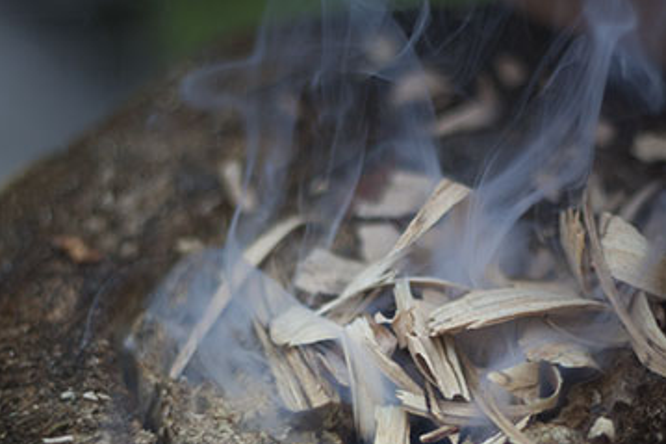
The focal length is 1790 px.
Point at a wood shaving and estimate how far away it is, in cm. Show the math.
Pixel: (505, 307)
Opposite edges: (429, 318), (601, 303)
Size in pixels = √((601 − 429)² + (318 − 303)²) = 173 px
True size ≈ 2.7 cm
Distance = focal length × true size ÷ size in pixels = 1790 × 2.7 ÷ 173 = 27.9 cm
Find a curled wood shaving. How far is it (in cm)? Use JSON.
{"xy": [631, 318], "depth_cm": 27.8}
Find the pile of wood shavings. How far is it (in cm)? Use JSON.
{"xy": [455, 322], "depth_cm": 27.6}
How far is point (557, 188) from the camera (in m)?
0.304
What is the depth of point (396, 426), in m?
0.270
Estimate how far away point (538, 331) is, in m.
0.281
